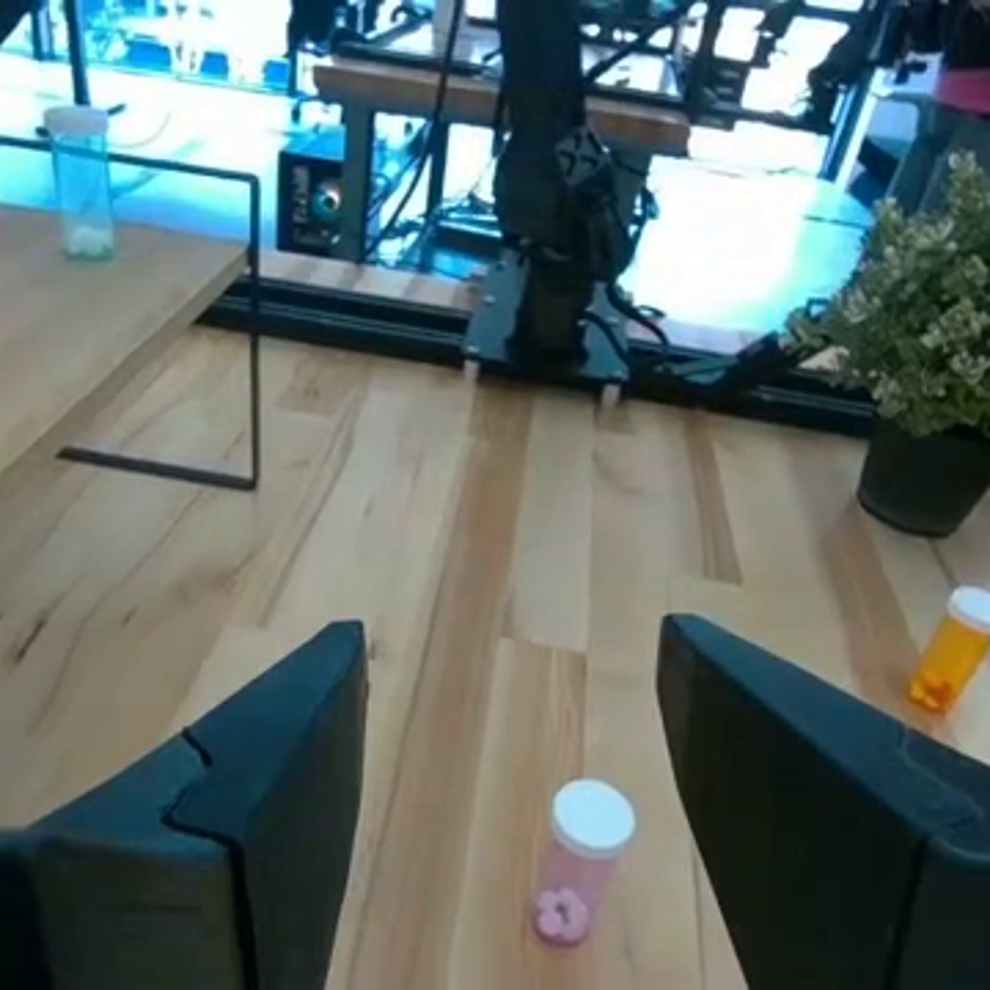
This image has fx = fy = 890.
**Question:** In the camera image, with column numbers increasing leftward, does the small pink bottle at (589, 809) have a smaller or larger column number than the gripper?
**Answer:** smaller

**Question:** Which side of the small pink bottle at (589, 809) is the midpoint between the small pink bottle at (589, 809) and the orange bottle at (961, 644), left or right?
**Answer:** right

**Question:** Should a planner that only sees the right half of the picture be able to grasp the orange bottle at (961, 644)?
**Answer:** yes

